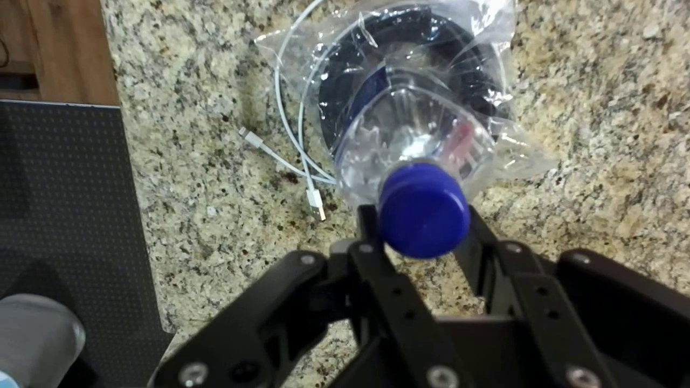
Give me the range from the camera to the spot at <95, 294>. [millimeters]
1459 mm

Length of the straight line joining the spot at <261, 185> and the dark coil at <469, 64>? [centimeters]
17.9 cm

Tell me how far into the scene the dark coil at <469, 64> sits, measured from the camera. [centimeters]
25.2 cm

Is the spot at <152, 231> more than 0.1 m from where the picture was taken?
Yes

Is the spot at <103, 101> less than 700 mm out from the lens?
No

